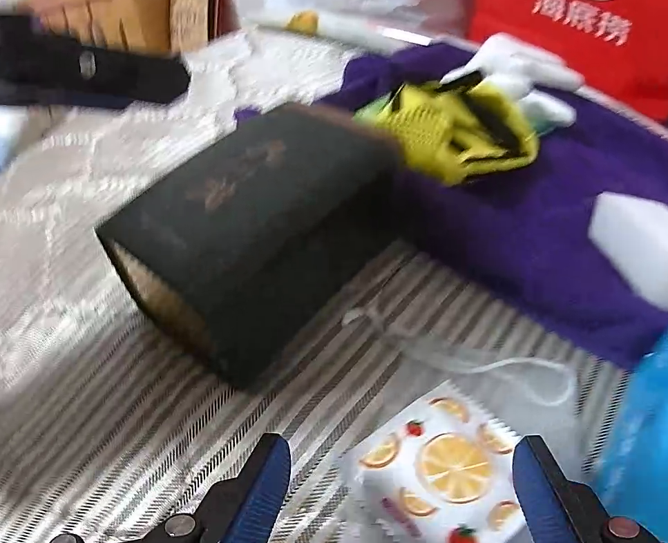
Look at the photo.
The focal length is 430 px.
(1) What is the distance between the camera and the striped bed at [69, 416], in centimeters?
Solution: That's 17.1 cm.
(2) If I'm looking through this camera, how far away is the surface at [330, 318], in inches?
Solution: It's 7.8 in away.
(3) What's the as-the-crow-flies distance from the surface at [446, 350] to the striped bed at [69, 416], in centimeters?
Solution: About 18.5 cm.
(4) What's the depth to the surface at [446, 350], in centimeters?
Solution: Around 18.5 cm.
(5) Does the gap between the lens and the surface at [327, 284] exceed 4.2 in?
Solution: yes
